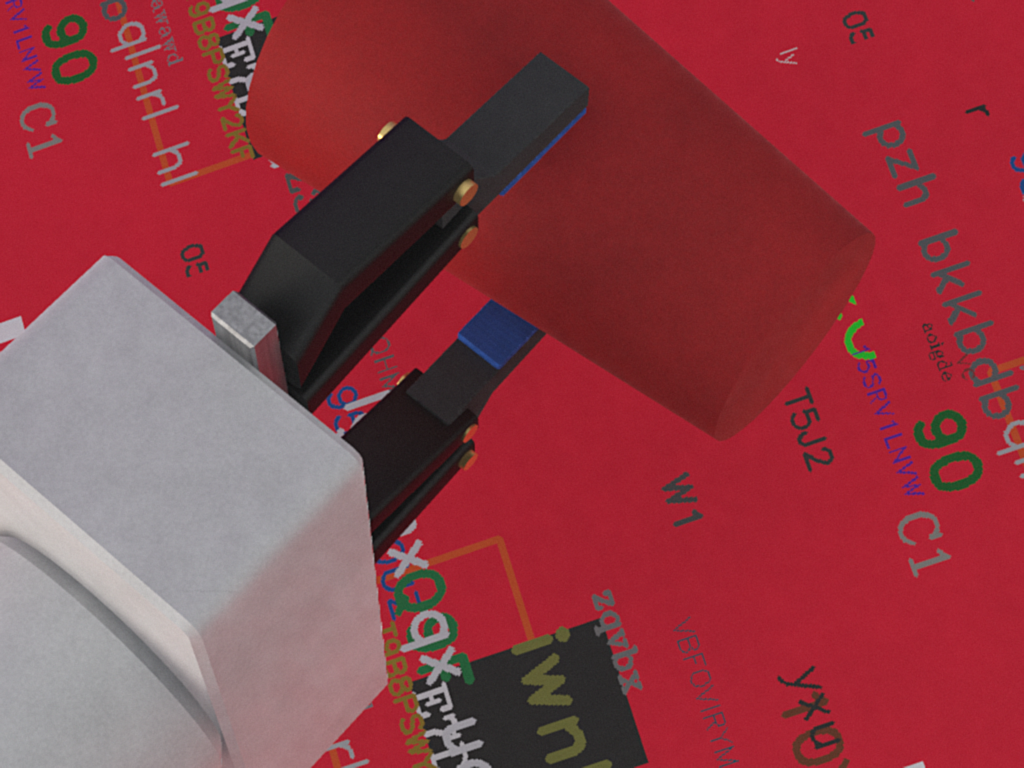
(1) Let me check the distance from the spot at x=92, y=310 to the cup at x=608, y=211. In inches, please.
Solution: approx. 4.0 inches
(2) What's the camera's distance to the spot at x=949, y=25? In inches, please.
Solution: approx. 22.3 inches
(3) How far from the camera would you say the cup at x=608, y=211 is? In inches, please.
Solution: approx. 16.5 inches
